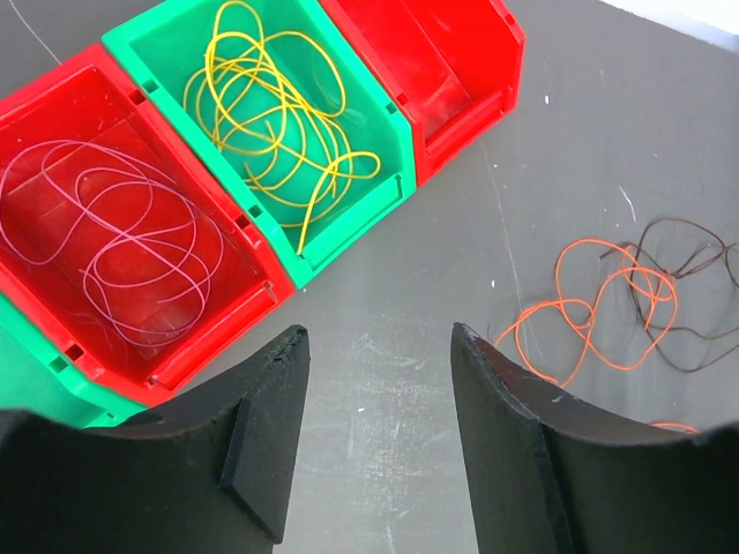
measured depth of the surface at (183, 206):
32 cm
the surface at (171, 224) z distance from camera:
32 cm
less depth (the surface at (646, 254) vs the surface at (171, 290)):
the surface at (171, 290)
the surface at (545, 479) camera depth:
6 cm
the surface at (341, 392) distance to camera:
36 cm
the surface at (246, 150) distance from viewpoint:
34 cm
